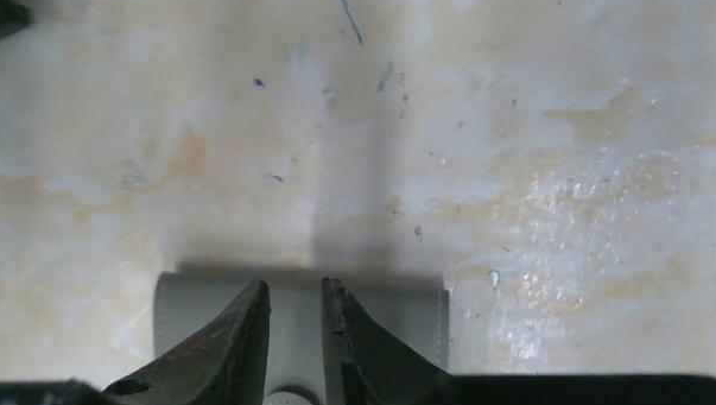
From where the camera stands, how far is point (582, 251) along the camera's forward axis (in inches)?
6.94

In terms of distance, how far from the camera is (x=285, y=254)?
0.19 metres

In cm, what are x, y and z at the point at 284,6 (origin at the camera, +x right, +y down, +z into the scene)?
(-2.6, -6.7, 17.7)

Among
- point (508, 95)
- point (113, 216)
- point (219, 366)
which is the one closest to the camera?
point (219, 366)

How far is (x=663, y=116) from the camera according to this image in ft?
0.55

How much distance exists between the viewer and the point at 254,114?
0.600ft

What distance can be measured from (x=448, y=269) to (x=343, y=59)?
0.264 ft

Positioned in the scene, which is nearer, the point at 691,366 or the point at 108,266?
the point at 691,366

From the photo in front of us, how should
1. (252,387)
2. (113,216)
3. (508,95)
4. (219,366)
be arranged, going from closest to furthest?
(219,366), (252,387), (508,95), (113,216)

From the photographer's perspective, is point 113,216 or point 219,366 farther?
point 113,216

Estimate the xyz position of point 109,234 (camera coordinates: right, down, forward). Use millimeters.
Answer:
(-99, 13, 195)

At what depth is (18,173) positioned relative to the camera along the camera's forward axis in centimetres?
19.7

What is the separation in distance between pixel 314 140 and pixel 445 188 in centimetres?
4.8

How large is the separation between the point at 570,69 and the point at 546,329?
0.283 feet

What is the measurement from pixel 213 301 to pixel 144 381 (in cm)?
11.0

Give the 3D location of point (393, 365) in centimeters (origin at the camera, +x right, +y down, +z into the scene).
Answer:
(0.6, 2.6, 8.4)

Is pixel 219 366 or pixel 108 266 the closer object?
pixel 219 366

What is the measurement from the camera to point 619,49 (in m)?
0.17

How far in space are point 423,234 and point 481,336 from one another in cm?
4.2

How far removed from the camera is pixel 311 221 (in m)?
0.18

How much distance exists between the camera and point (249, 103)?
0.18 metres

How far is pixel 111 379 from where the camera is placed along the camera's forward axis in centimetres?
20.4

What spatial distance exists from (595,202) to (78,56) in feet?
0.63
